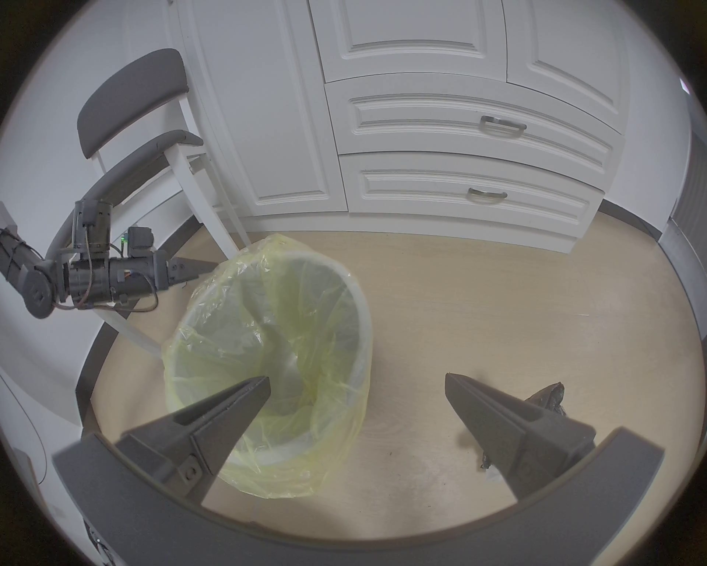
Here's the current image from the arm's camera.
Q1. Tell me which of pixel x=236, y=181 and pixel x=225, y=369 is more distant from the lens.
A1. pixel x=236, y=181

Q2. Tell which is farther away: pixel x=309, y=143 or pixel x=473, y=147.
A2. pixel x=309, y=143

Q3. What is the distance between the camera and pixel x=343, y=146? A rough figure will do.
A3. approx. 0.43 m

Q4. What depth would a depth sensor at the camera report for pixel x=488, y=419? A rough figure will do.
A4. approx. 0.05 m

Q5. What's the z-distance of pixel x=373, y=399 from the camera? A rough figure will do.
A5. approx. 0.32 m

